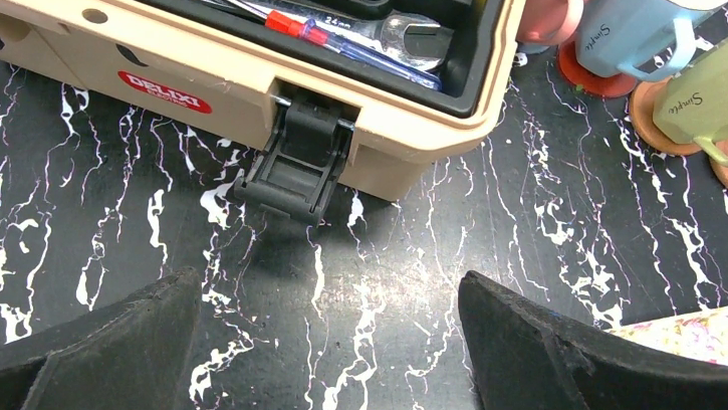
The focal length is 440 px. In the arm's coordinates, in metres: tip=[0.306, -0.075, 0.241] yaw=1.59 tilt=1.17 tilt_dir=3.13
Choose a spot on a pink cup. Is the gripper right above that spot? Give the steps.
Pink cup: pixel (560, 10)
Spot straight below the gripper: (310, 324)
Offset right in the image ≈ 0.206 m
Offset up in the image ≈ 0.257 m
Image right, in the arm's axes = (cos(yaw), sin(yaw)) = (cos(1.59), sin(1.59)) = (-0.019, 1.000)
Image up, in the arm's axes = (-sin(yaw), cos(yaw)) = (-1.000, -0.019)
Move = offset right × image right + offset up × image up = 0.206 × (-0.019, 1.000) + 0.257 × (-1.000, -0.019) = (-0.261, 0.201) m
Goal = tip + move = (0.306, -0.075) + (-0.261, 0.201) = (0.045, 0.126) m
Length of the move = √((-0.261)² + 0.201²) = 0.329 m
Lined up (within 0.02 m)? 0.329 ≥ 0.02, so no
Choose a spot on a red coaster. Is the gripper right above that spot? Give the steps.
Red coaster: pixel (614, 86)
Spot straight below the gripper: (310, 324)
Offset right in the image ≈ 0.309 m
Offset up in the image ≈ 0.241 m
Image right, in the arm's axes = (cos(yaw), sin(yaw)) = (cos(1.59), sin(1.59)) = (-0.019, 1.000)
Image up, in the arm's axes = (-sin(yaw), cos(yaw)) = (-1.000, -0.019)
Move = offset right × image right + offset up × image up = 0.309 × (-0.019, 1.000) + 0.241 × (-1.000, -0.019) = (-0.247, 0.304) m
Goal = tip + move = (0.306, -0.075) + (-0.247, 0.304) = (0.059, 0.229) m
Length of the move = √((-0.247)² + 0.304²) = 0.392 m
Lined up (within 0.02 m)? 0.392 ≥ 0.02, so no
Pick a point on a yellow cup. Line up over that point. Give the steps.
Yellow cup: pixel (711, 104)
Spot straight below the gripper: (310, 324)
Offset right in the image ≈ 0.340 m
Offset up in the image ≈ 0.183 m
Image right, in the arm's axes = (cos(yaw), sin(yaw)) = (cos(1.59), sin(1.59)) = (-0.019, 1.000)
Image up, in the arm's axes = (-sin(yaw), cos(yaw)) = (-1.000, -0.019)
Move = offset right × image right + offset up × image up = 0.340 × (-0.019, 1.000) + 0.183 × (-1.000, -0.019) = (-0.189, 0.337) m
Goal = tip + move = (0.306, -0.075) + (-0.189, 0.337) = (0.117, 0.262) m
Length of the move = √((-0.189)² + 0.337²) = 0.386 m
Lined up before the move (within 0.02 m)? 0.386 ≥ 0.02, so no
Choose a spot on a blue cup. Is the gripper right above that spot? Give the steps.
Blue cup: pixel (643, 16)
Spot straight below the gripper: (310, 324)
Offset right in the image ≈ 0.272 m
Offset up in the image ≈ 0.247 m
Image right, in the arm's axes = (cos(yaw), sin(yaw)) = (cos(1.59), sin(1.59)) = (-0.019, 1.000)
Image up, in the arm's axes = (-sin(yaw), cos(yaw)) = (-1.000, -0.019)
Move = offset right × image right + offset up × image up = 0.272 × (-0.019, 1.000) + 0.247 × (-1.000, -0.019) = (-0.252, 0.267) m
Goal = tip + move = (0.306, -0.075) + (-0.252, 0.267) = (0.054, 0.192) m
Length of the move = √((-0.252)² + 0.267²) = 0.367 m
Lined up (within 0.02 m)? 0.367 ≥ 0.02, so no
